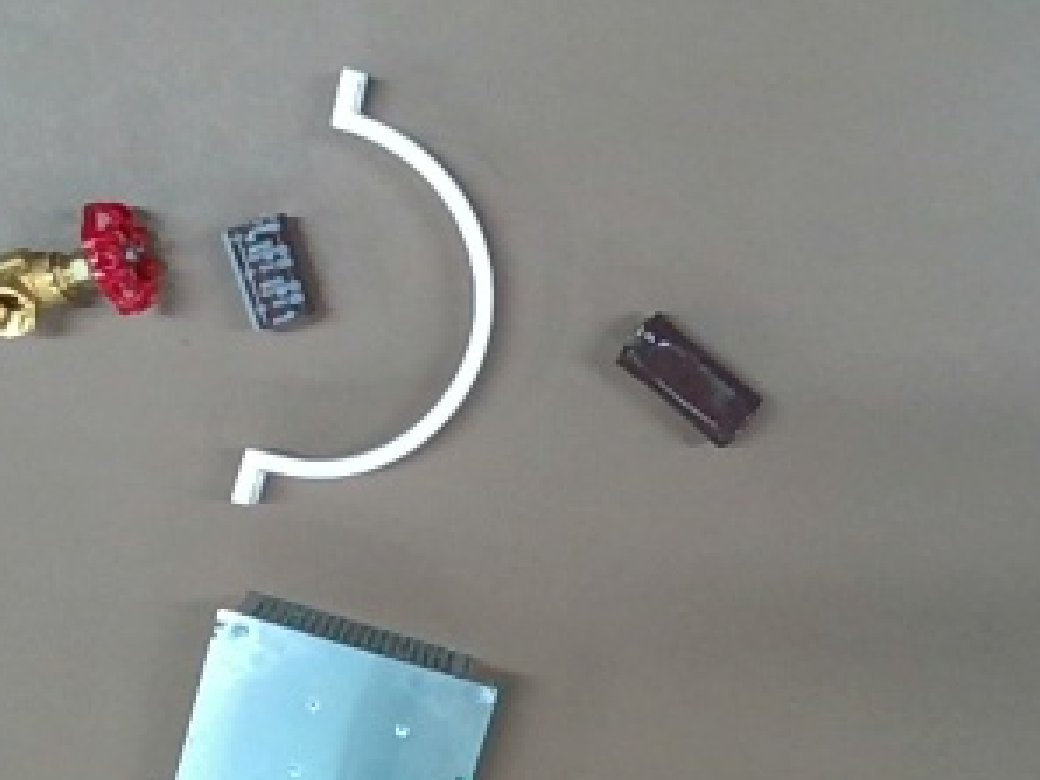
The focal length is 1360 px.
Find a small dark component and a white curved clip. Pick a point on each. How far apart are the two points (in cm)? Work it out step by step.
Small dark component: pixel (660, 355), depth ≈ 59.5 cm
White curved clip: pixel (351, 117), depth ≈ 58.8 cm
Gap in the image plane ≈ 16.9 cm
Depth gap = 59.5 − 58.8 = 0.7 cm
Straight-line distance = √(gap in the image plane² + depth gap²) = √(16.9² + 0.7²) = 16.9 cm
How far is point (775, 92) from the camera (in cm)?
59.4
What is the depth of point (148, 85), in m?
0.61
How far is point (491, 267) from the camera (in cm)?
61.3
